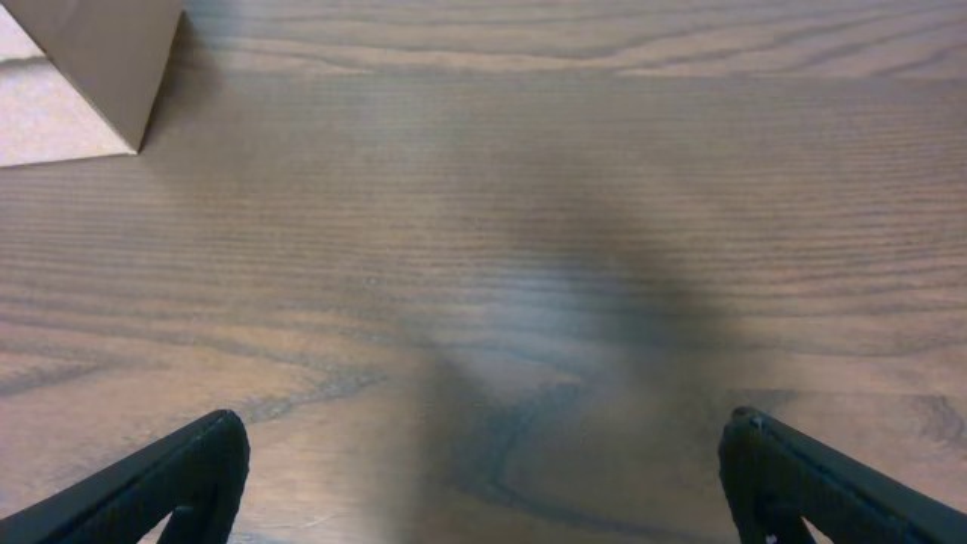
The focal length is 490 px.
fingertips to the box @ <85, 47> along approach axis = 0.173 meters
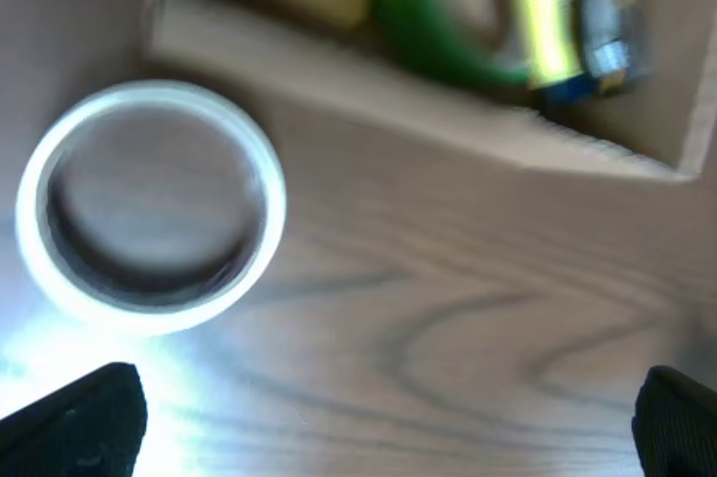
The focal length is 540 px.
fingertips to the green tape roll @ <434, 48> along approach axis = 0.153 meters
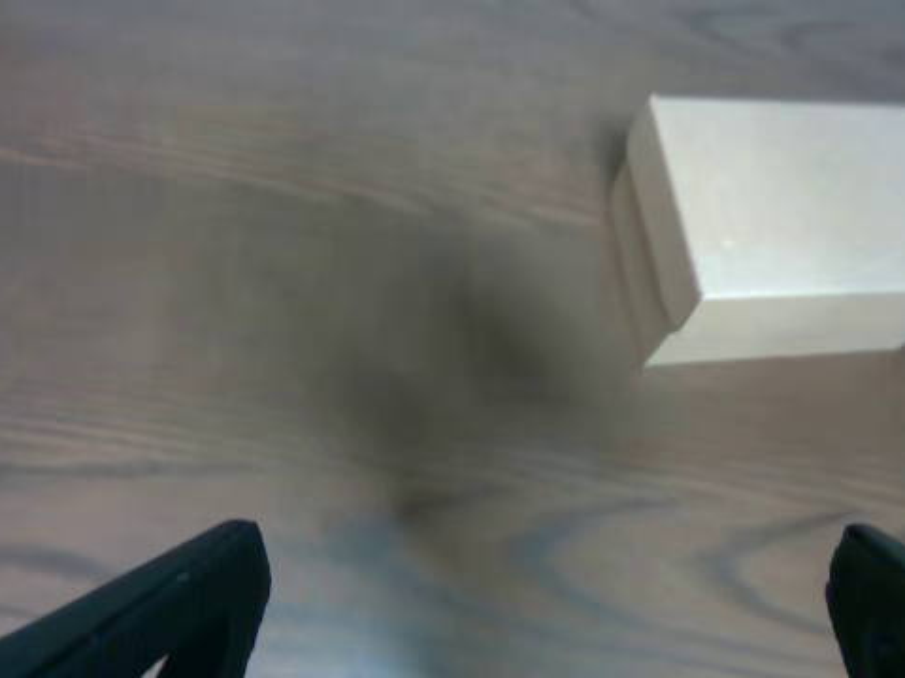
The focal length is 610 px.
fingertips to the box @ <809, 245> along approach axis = 0.242 meters
